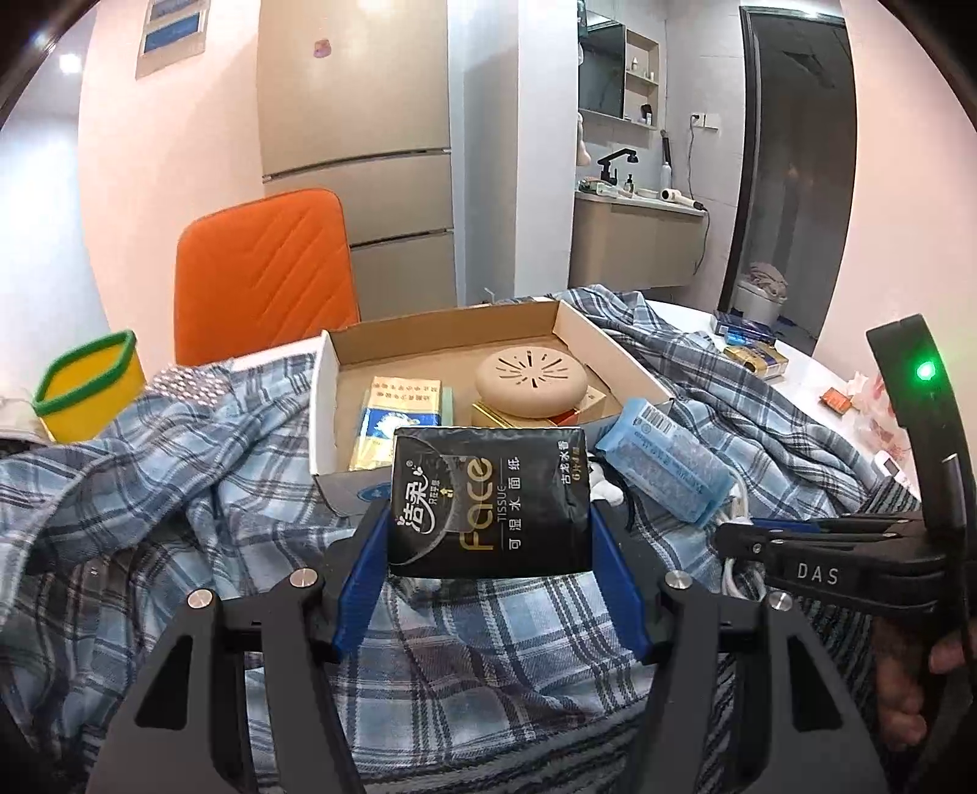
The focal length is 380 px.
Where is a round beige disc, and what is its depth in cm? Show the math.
Position in the image: (520, 382)
Endpoints: (475, 382), (586, 382)
Size in the image = 586 - 475 = 111 px
Actual size ~ 7.8 cm
Distance from the camera = focal length * actual size / size in the image = 380 * 7.8 / 111 = 26.7 cm
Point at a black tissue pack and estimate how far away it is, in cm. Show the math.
Position in the image: (483, 502)
Endpoints: (390, 501), (588, 503)
Size in the image = sqrt((588 - 390)**2 + (503 - 501)**2) = 198 px
Actual size ~ 6.1 cm
Distance from the camera = focal length * actual size / size in the image = 380 * 6.1 / 198 = 11.7 cm
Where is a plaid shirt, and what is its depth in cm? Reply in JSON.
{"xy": [510, 684], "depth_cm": 12.0}
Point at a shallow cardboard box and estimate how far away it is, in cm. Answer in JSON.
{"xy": [443, 346], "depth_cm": 36.1}
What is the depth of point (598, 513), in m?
0.108
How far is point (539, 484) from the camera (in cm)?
11.3
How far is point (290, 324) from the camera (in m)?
0.550
